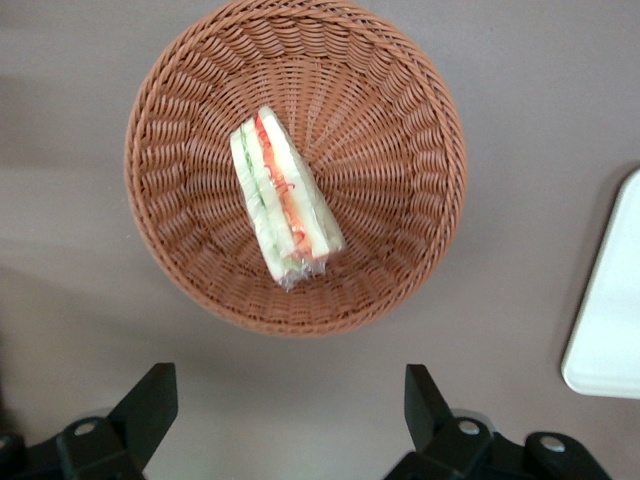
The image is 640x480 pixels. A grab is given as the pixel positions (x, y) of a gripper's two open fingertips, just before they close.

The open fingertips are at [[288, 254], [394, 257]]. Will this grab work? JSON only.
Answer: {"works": false, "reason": "finger_hits_object"}

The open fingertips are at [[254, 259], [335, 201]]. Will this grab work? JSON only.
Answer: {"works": true}

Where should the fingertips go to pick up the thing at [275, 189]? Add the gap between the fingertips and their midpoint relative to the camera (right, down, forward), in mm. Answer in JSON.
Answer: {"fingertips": [[239, 244], [334, 190]], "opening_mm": 87, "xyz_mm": [-29, -21, 298]}

